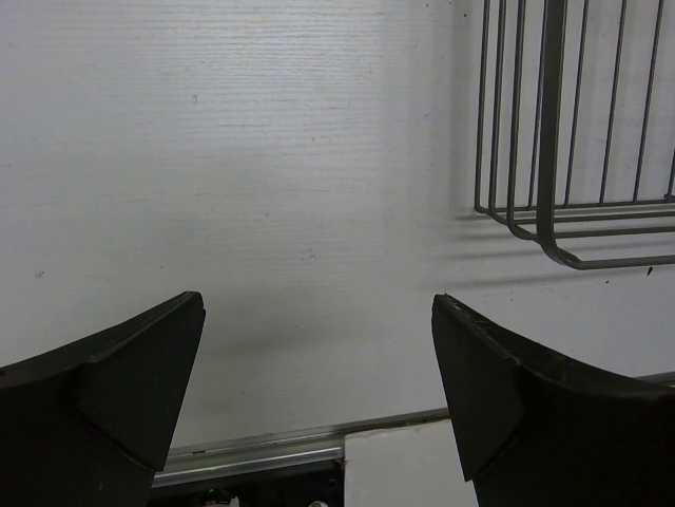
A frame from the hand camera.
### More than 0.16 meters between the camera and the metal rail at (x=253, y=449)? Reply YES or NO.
YES

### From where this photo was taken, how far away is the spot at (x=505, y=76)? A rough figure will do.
0.29 meters

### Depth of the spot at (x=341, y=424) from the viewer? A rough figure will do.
0.32 meters

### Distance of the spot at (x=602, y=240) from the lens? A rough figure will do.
0.33 meters

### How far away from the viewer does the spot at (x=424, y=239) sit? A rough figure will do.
0.30 meters

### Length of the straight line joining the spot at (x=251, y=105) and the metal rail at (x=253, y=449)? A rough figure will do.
0.24 meters

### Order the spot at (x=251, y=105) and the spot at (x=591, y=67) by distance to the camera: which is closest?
The spot at (x=251, y=105)

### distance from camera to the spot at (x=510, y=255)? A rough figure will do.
0.32 meters

